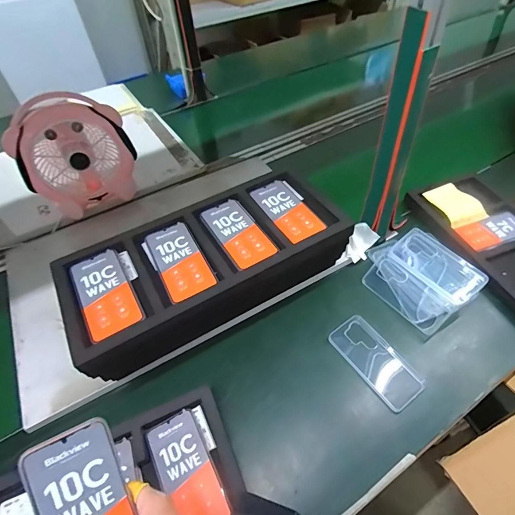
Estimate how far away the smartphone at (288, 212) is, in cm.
66.4
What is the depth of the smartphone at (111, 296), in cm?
55.2
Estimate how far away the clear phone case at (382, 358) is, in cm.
63.5
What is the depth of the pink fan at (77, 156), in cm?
83.0
